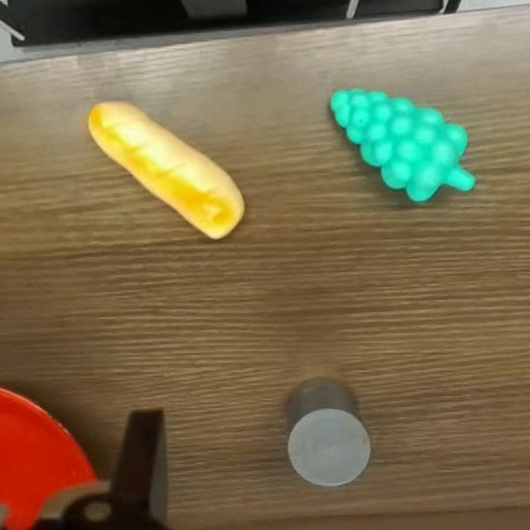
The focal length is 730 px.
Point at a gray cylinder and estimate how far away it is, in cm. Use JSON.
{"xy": [328, 446], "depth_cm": 38.5}
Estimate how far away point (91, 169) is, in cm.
42.0
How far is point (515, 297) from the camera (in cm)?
42.1
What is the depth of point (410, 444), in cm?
44.4
